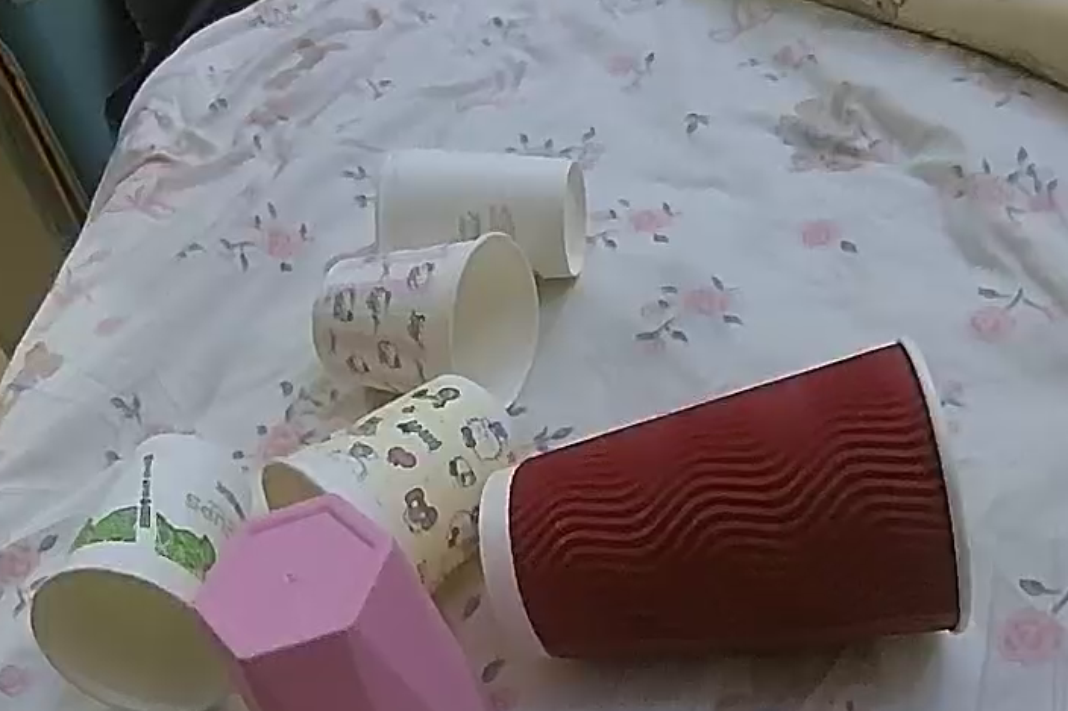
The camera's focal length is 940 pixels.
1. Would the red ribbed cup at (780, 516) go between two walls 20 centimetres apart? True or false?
true
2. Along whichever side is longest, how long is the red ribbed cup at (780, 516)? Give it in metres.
close to 0.127 metres
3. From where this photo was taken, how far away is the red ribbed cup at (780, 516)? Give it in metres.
About 0.235 metres from the camera.
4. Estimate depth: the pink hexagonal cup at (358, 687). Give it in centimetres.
About 20.9 centimetres.
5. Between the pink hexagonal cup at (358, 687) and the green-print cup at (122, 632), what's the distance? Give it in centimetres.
Roughly 12.2 centimetres in a straight line.
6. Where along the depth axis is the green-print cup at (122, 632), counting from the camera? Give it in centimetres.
27.7 centimetres.
